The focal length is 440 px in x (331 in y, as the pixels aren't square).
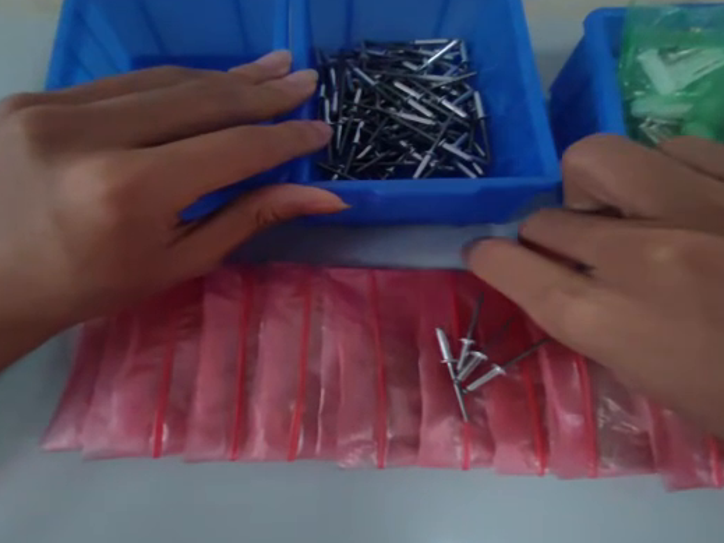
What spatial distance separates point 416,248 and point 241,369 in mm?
104

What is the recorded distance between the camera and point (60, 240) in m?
0.108

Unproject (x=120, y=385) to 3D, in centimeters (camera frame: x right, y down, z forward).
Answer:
(-9.3, 5.8, 15.6)

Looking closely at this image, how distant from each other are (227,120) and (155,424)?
142 mm

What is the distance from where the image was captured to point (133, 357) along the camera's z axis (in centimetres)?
16.2

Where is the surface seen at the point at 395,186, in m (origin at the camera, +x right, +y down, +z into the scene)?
(0.011, -0.040, 0.164)

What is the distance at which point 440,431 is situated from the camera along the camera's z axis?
6.33 inches

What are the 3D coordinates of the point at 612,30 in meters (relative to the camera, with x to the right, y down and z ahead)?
(0.099, -0.128, 0.199)

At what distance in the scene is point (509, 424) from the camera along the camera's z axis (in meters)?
0.163

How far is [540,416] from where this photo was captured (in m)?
0.165

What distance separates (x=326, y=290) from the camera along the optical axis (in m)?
0.186

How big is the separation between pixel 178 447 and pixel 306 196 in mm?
130

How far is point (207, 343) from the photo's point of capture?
16.7 cm

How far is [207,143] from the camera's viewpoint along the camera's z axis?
121 millimetres

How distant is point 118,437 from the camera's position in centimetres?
15.0
